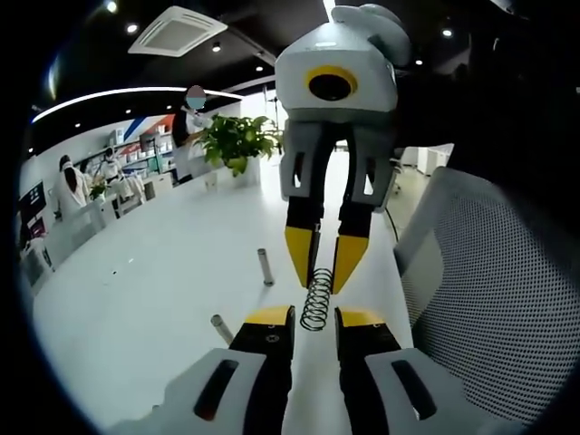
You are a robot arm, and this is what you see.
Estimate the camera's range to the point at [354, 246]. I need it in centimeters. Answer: Somewhere near 13.8 centimeters.
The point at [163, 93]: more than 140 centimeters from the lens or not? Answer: yes
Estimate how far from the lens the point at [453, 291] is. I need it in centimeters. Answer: 15.2 centimeters or so.
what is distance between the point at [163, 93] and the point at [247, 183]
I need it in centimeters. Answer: About 465.7 centimeters apart.
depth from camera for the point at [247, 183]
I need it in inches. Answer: Estimated at 27.9 inches.
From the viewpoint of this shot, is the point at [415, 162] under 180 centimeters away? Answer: no
